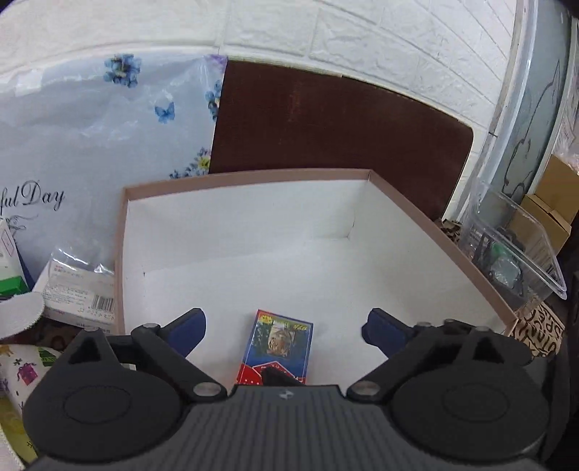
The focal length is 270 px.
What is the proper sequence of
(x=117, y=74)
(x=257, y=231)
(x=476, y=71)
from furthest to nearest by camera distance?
(x=476, y=71)
(x=257, y=231)
(x=117, y=74)

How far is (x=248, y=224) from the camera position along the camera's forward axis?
1.041ft

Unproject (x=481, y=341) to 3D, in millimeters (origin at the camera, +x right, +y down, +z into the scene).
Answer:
(72, 35, 75)

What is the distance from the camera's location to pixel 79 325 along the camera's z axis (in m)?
0.20

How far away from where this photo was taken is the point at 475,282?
8.86 inches

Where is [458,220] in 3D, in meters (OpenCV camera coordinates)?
(0.521, -0.076, 0.685)

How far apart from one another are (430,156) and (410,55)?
17.3 cm

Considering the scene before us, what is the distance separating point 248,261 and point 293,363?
151 millimetres

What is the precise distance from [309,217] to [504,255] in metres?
0.35

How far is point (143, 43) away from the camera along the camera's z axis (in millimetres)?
172

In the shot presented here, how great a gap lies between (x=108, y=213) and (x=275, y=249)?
0.719 feet

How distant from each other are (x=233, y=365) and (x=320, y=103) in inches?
11.29

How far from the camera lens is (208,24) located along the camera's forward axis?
188 millimetres

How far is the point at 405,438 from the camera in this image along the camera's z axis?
0.04 metres

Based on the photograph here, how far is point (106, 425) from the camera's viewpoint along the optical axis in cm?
3.9

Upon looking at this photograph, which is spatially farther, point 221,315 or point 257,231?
point 257,231

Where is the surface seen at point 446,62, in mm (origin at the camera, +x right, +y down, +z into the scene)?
(288, -326, 331)

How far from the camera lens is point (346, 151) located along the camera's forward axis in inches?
12.52

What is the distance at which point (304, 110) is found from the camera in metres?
0.26

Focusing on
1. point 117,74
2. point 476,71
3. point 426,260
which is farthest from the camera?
point 476,71

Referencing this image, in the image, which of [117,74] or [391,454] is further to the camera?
[117,74]

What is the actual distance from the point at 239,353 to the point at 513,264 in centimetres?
46.4

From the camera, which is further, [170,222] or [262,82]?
[170,222]
